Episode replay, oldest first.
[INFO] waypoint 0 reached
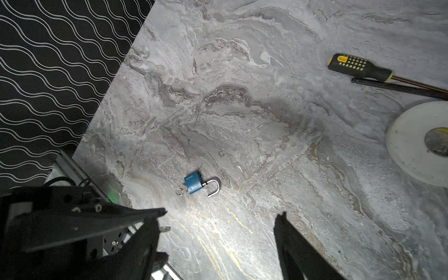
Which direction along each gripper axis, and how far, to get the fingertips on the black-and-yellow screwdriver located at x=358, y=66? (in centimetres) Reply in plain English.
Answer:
The displacement from the fingertips to the black-and-yellow screwdriver located at x=358, y=66 in the end-effector frame is 25.2 centimeters to the right, 6.6 centimeters up and 23.0 centimeters forward.
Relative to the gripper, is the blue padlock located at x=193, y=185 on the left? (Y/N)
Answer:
Y
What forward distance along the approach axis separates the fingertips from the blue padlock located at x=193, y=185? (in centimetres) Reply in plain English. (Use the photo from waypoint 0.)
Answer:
Looking down the gripper's axis, the fingertips are behind the blue padlock located at x=193, y=185 by 19.8 centimeters.
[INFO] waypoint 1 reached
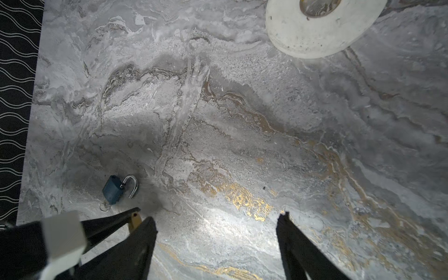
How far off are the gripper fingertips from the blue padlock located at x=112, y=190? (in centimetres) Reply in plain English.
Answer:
Right now, the blue padlock located at x=112, y=190 is 26.9 centimeters from the gripper tips.
